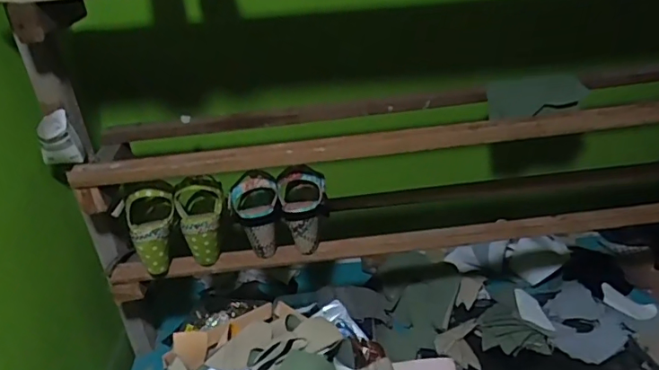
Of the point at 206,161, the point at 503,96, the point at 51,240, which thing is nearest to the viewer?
the point at 206,161

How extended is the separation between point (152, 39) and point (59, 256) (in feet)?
1.611

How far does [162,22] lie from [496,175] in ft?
2.568

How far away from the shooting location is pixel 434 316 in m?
1.069

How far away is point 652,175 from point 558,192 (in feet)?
0.660

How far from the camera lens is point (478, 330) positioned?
1011 mm

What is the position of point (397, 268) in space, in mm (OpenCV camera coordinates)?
(147, 182, 1131)

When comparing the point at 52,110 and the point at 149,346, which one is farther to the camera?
the point at 149,346

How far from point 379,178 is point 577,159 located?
19.36 inches

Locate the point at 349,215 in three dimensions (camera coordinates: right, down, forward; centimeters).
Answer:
(4.3, 6.4, 110.6)

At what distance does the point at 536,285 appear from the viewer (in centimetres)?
114.8

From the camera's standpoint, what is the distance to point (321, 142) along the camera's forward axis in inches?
32.58

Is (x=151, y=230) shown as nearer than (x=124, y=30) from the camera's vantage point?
Yes

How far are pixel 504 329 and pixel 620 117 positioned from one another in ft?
1.458

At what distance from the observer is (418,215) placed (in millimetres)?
1128

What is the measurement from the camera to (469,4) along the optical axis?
1.080 metres

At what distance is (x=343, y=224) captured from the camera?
1.135 metres

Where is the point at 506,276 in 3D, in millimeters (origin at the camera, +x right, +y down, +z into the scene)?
(408, 209, 1202)

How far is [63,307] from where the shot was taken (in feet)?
2.989

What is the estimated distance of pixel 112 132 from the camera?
3.222ft

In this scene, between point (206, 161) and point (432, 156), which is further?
point (432, 156)

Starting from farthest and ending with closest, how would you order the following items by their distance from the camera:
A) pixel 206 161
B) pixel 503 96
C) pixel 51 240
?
pixel 503 96 → pixel 51 240 → pixel 206 161

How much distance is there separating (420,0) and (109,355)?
36.23 inches
